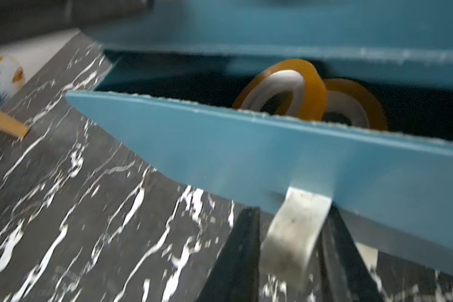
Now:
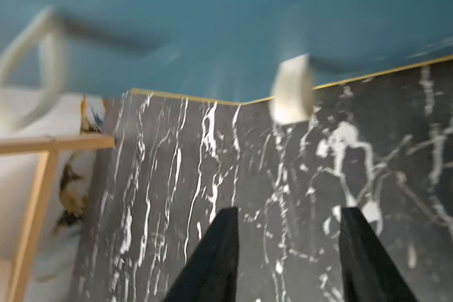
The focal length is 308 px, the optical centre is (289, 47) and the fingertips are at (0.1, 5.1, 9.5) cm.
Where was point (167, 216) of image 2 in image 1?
[94, 256]
